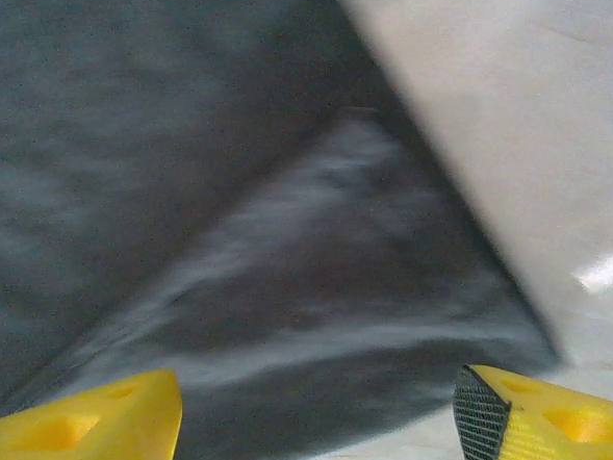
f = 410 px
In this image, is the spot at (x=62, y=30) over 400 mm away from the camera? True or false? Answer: False
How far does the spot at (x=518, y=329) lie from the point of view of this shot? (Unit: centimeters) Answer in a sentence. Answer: In camera coordinates, the spot at (x=518, y=329) has a depth of 16.8 cm.
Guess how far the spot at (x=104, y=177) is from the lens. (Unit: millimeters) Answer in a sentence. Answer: The depth of the spot at (x=104, y=177) is 209 mm.
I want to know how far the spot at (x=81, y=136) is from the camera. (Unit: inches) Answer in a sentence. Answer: From the lens, the spot at (x=81, y=136) is about 8.2 in away.
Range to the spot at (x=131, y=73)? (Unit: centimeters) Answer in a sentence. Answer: The z-distance from the camera to the spot at (x=131, y=73) is 19.1 cm.
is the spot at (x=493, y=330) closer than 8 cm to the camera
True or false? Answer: False
